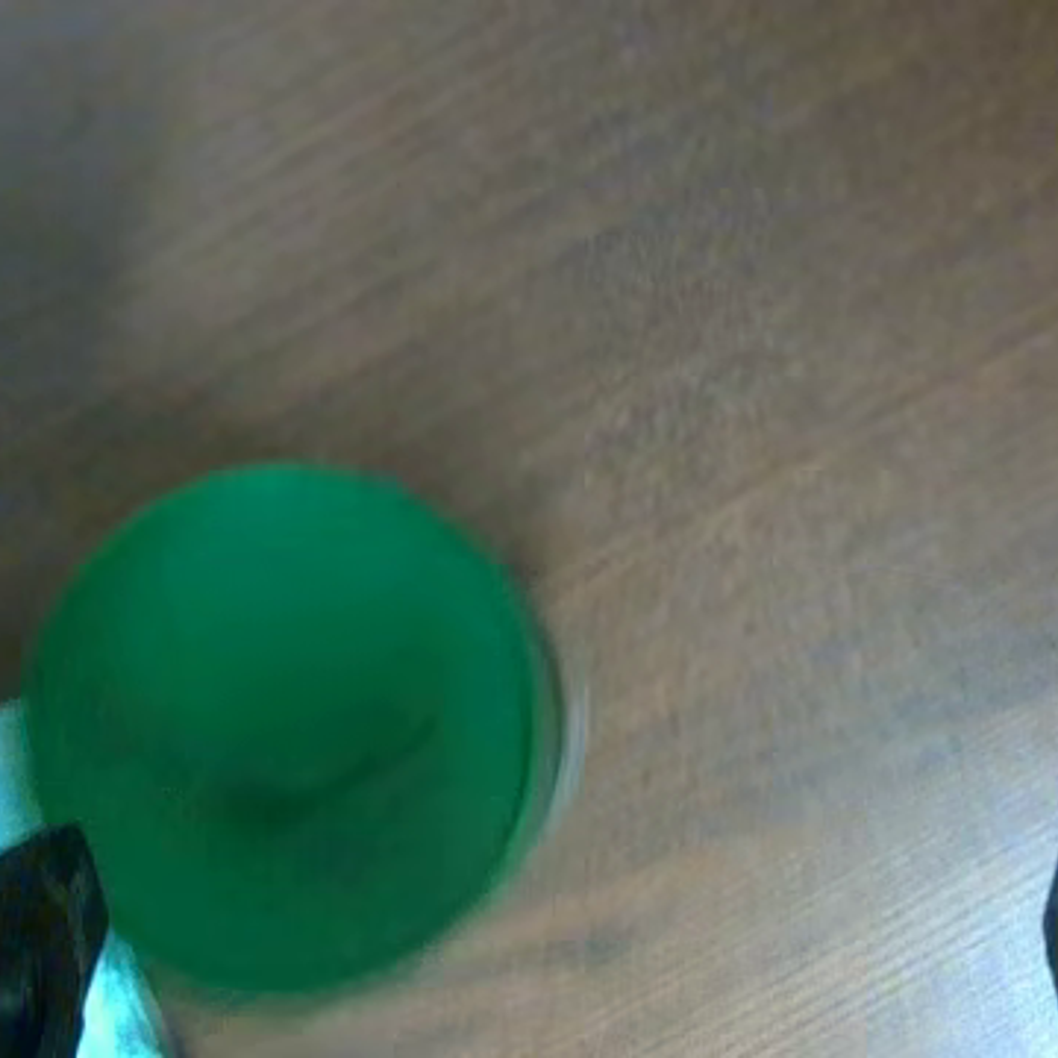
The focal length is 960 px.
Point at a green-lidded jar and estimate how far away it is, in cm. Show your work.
Position in the image: (295, 709)
Opposite edges: (154, 503), (432, 939)
Size in pixels = sqrt((432 - 154)^2 + (939 - 503)^2) = 517 px
True size: about 6.4 cm
Depth = focal length * true size / size in pixels = 960 * 6.4 / 517 = 11.9 cm
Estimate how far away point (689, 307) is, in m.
0.209
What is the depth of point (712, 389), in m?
0.206
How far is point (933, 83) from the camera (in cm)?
21.4
